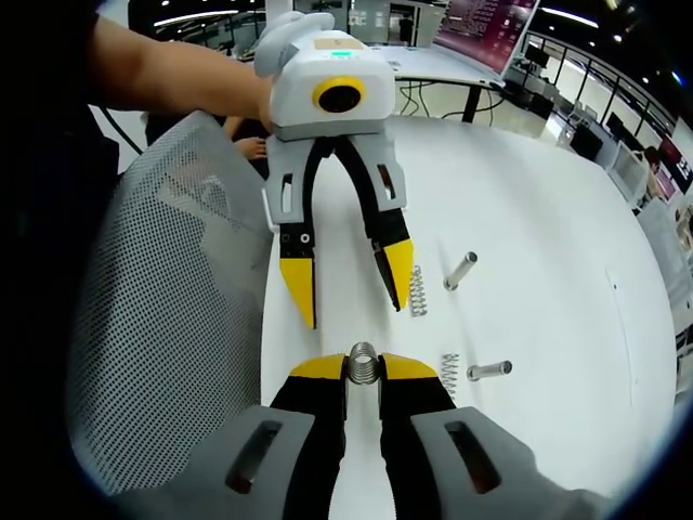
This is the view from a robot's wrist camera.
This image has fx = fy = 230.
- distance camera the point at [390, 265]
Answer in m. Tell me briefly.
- That's 0.15m.
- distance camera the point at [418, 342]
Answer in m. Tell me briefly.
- That's 0.20m.
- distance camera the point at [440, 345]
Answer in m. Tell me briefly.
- That's 0.20m.
